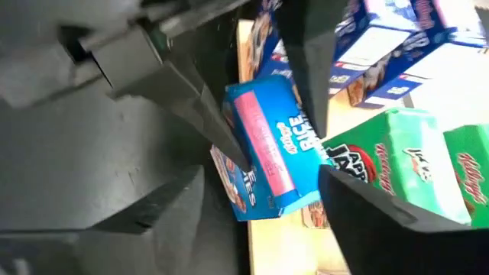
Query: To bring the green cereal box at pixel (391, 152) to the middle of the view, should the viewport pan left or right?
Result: right
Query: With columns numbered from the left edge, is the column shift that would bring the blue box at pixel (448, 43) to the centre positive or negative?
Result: negative
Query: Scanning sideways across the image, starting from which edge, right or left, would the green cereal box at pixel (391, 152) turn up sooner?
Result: right
